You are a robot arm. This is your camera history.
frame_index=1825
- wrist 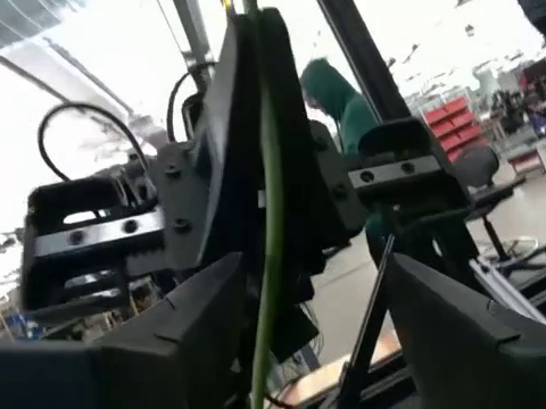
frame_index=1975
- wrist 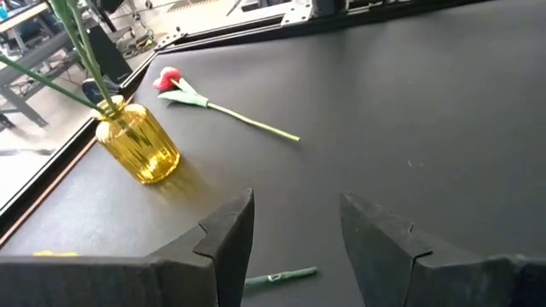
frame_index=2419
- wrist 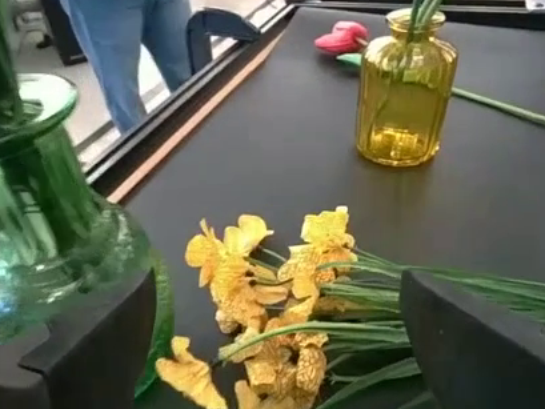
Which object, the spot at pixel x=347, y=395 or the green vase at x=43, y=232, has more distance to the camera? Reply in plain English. The farther one is the spot at pixel x=347, y=395.
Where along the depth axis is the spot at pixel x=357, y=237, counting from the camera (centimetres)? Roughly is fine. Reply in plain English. 27 cm, roughly.
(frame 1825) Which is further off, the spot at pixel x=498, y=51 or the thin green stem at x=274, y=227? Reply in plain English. I'd go with the spot at pixel x=498, y=51.
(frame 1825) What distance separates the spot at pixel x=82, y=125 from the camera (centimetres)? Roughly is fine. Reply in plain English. Roughly 326 cm from the viewpoint.
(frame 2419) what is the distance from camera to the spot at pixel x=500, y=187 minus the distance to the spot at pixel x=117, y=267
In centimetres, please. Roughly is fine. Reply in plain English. Close to 14 cm.
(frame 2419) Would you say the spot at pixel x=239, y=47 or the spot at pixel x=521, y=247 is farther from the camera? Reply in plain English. I'd go with the spot at pixel x=239, y=47.
